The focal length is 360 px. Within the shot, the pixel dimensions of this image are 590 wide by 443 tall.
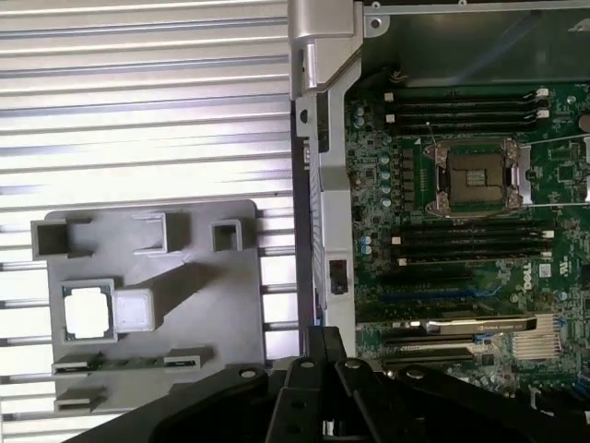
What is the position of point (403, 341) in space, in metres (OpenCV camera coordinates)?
(0.107, 0.113, 0.355)

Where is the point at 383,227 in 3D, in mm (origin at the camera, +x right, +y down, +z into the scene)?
(89, 2, 360)

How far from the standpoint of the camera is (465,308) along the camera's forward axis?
311 millimetres

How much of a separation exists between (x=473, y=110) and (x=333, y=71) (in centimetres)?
21.4

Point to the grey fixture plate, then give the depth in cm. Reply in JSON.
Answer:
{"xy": [199, 305], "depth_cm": 37.2}

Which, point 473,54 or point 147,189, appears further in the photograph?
point 147,189

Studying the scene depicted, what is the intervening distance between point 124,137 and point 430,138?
1.019 ft

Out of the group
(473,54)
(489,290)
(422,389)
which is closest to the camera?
(422,389)

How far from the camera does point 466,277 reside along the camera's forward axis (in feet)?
1.176

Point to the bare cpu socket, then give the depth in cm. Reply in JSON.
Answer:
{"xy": [475, 175], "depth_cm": 35.6}

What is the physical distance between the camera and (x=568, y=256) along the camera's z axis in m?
0.361

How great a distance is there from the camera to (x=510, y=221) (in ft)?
1.176

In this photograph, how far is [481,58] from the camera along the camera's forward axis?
30.0cm

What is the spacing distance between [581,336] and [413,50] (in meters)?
0.328

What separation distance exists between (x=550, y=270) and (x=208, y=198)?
1.163ft

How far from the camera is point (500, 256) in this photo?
356 millimetres

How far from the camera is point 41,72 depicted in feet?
1.224

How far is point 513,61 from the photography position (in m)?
0.309

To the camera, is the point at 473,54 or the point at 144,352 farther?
the point at 144,352
